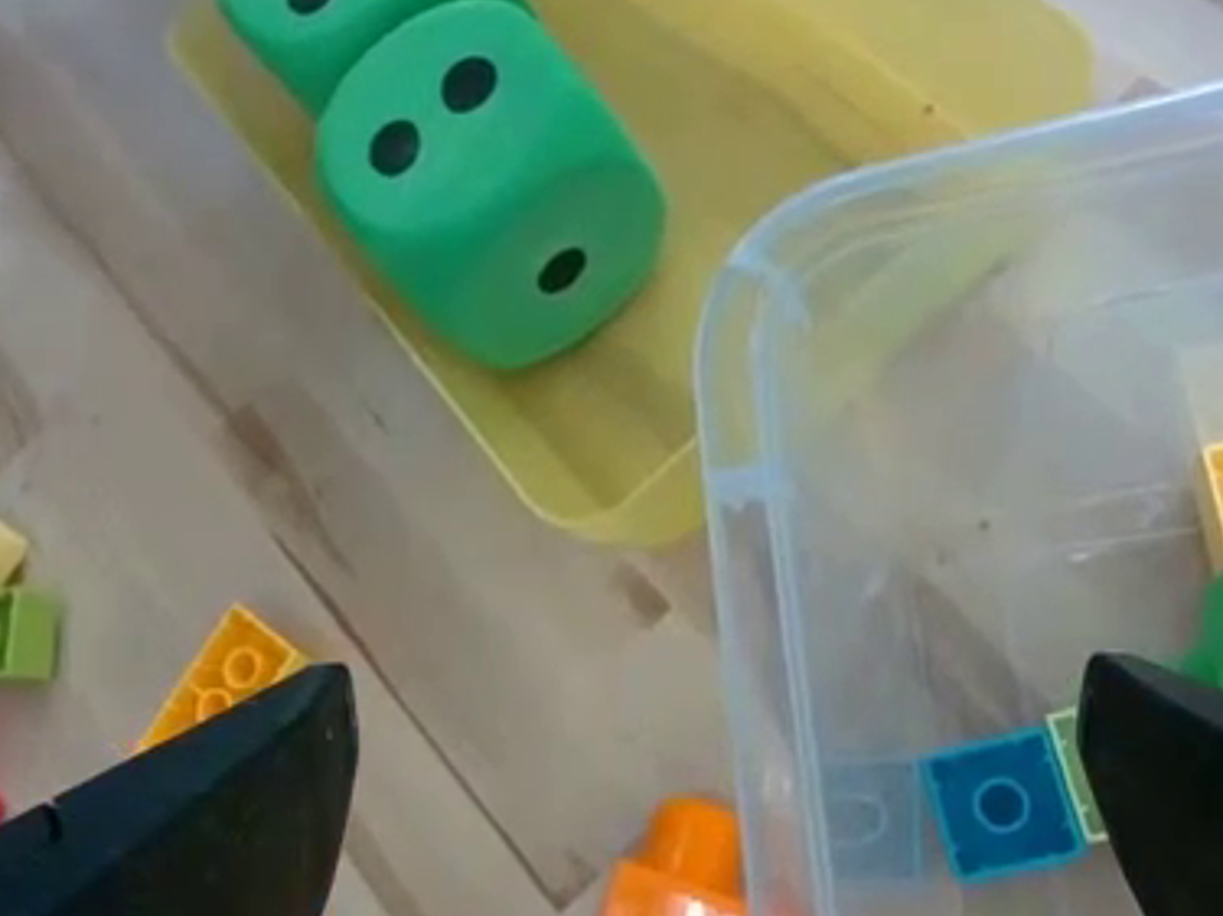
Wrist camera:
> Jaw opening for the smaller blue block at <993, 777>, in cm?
I'd say 3.1 cm.
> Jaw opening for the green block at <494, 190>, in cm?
I'd say 10.2 cm.
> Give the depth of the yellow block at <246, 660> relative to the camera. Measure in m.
I'd estimate 0.346 m.
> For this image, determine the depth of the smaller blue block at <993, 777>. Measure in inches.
About 10.5 in from the camera.
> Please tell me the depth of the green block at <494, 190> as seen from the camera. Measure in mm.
It's about 285 mm away.
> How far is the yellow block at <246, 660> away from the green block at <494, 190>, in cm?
Looks like 17.2 cm.
